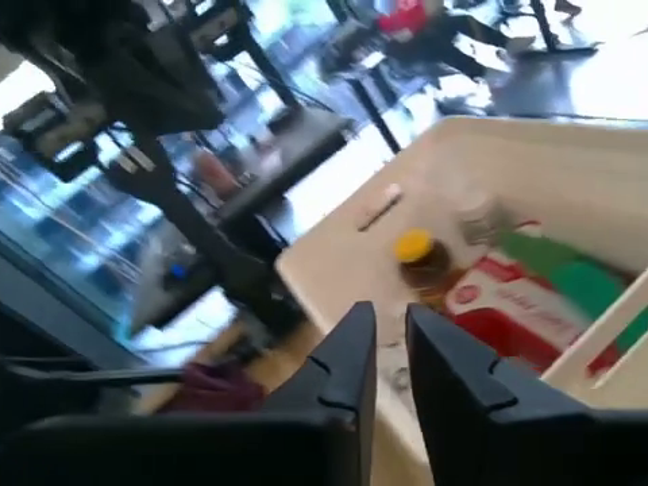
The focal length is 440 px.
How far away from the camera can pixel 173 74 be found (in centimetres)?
31.7

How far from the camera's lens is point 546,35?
3.163 meters

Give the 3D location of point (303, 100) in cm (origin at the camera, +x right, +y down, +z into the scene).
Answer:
(-6.9, -48.1, 149.0)

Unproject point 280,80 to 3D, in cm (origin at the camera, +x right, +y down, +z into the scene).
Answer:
(-14.8, -55.5, 150.9)

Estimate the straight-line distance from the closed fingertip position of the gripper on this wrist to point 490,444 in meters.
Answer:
0.053

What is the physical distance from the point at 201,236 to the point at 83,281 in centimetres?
341.2

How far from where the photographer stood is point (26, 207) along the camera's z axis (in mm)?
3463

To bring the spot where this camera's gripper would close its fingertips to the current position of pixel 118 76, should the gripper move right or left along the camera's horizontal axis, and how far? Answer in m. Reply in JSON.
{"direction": "left", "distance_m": 0.163}

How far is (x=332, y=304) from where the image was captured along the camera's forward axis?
1.899 feet

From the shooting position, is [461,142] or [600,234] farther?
[461,142]

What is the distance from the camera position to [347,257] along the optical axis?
0.577 m

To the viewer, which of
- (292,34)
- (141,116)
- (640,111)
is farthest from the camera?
(292,34)

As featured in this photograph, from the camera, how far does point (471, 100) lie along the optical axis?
130.01 inches

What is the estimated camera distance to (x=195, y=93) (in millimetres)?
315

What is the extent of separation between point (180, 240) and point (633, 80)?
2457mm

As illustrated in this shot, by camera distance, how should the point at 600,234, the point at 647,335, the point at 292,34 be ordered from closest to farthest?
1. the point at 647,335
2. the point at 600,234
3. the point at 292,34

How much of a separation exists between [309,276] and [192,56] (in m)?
0.308

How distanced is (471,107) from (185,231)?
9.938 feet

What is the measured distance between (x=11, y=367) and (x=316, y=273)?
20.76 inches

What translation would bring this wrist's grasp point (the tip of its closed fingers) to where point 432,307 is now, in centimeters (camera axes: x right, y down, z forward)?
(12.5, 6.7, 46.3)

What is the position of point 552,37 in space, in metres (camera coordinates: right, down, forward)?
(1.691, -1.525, 3.098)

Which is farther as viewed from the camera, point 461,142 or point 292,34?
point 292,34

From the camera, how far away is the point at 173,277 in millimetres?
1243

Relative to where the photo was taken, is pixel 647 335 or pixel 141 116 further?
pixel 141 116

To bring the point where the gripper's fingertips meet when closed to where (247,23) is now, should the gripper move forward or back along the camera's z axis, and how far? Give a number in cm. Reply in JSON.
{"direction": "forward", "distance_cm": 25.0}

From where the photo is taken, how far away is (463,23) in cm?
342.4

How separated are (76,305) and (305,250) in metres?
3.378
